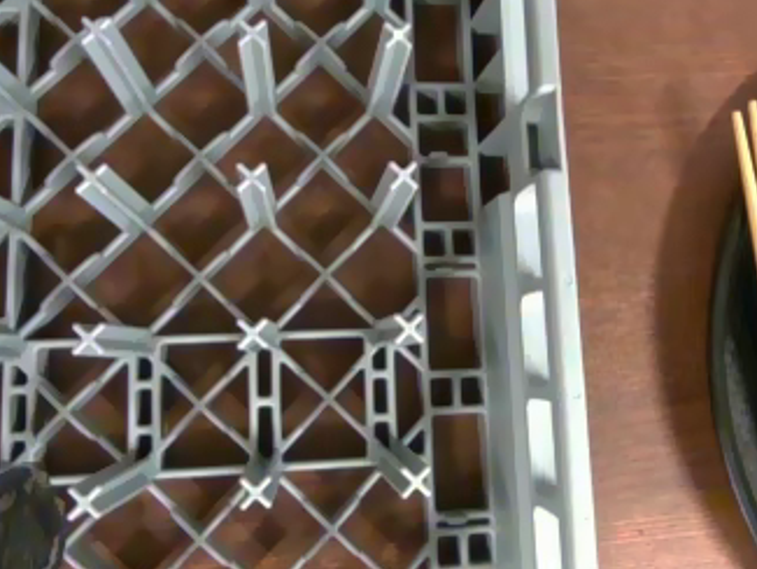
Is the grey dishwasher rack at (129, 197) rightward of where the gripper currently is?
nope
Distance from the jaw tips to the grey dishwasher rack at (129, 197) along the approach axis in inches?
8.6 inches
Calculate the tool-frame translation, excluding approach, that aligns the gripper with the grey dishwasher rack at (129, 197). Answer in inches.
left by 5.0 inches, then down by 2.1 inches
